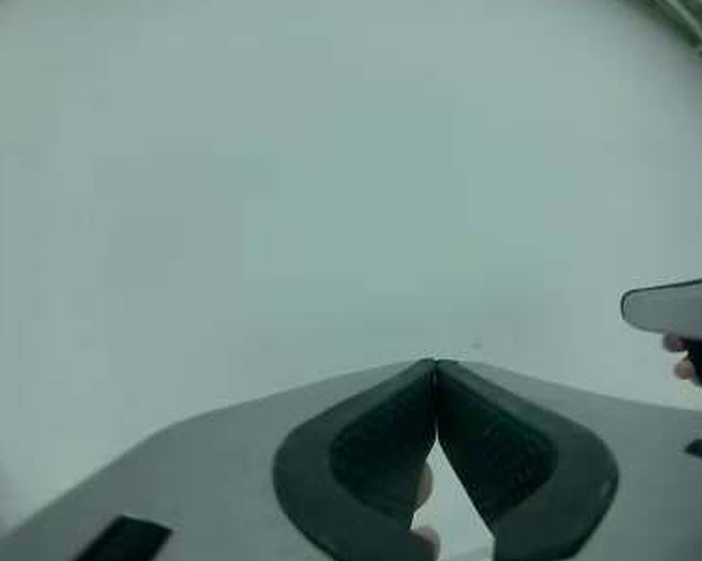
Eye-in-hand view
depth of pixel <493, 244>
I'd say 0.450 m.
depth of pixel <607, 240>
Roughly 0.447 m.
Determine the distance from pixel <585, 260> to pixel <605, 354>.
Somewhere around 0.208 m.
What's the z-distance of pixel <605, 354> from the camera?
0.437 m, roughly.
